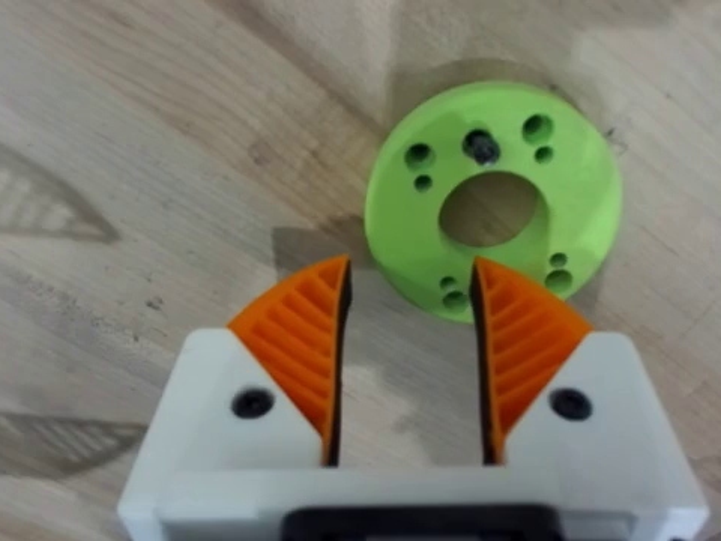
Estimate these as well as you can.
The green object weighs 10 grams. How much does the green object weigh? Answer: 10 grams
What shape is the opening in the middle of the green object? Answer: The opening in the middle is round.
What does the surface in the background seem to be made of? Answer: Light-coloured wood
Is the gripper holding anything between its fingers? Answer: No, there is nothing held between the gripper's fingers.
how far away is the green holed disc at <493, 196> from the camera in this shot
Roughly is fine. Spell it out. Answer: two hundred two millimetres
